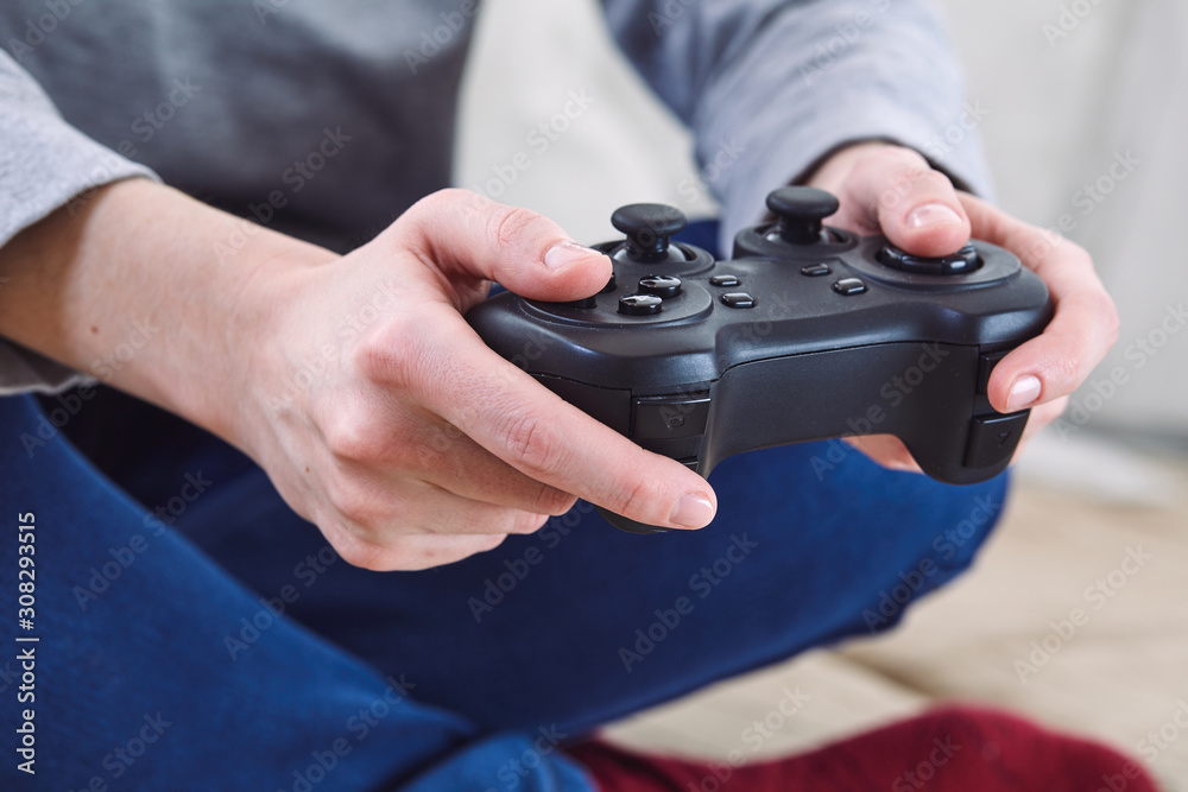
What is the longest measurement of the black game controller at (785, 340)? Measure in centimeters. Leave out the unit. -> 14.8
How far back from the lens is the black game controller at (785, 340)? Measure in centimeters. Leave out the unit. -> 41.2
